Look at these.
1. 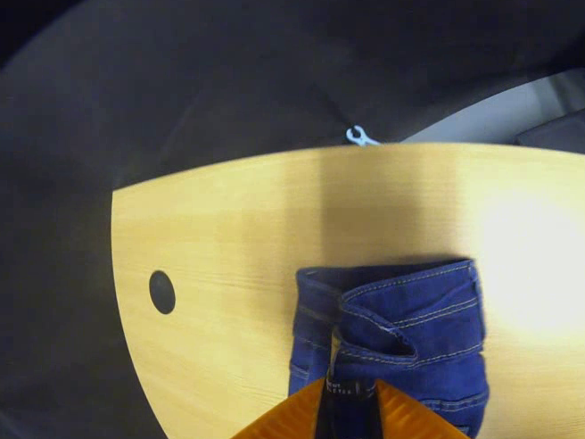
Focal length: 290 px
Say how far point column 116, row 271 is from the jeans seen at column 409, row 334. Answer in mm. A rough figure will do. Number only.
385
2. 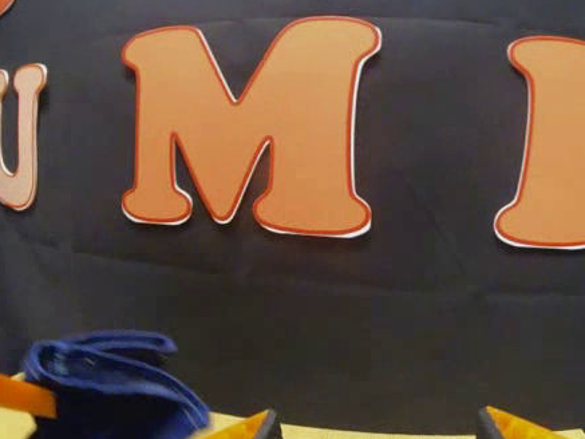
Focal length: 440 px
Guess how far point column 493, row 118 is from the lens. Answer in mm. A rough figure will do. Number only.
410
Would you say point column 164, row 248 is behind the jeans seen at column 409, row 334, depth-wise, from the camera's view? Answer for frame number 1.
yes
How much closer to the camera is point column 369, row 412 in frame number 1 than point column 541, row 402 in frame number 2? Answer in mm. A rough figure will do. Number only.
397
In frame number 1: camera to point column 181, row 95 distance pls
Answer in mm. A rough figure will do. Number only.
372
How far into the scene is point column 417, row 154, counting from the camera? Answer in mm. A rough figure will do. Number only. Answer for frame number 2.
443
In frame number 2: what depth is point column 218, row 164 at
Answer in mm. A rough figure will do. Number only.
503
